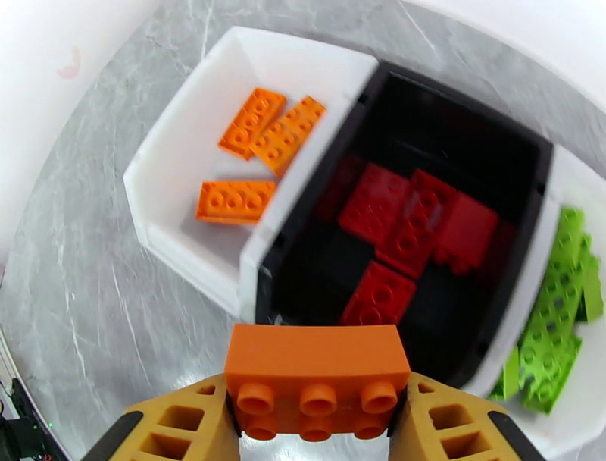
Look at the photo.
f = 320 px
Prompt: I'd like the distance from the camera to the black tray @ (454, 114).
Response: approx. 16.4 cm

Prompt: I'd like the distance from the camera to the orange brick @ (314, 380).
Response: approx. 6.9 cm

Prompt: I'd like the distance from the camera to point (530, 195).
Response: approx. 13.6 cm

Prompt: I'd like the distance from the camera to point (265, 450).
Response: approx. 20.4 cm

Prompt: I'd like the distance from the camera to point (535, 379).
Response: approx. 15.4 cm

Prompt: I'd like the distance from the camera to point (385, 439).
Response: approx. 19.1 cm

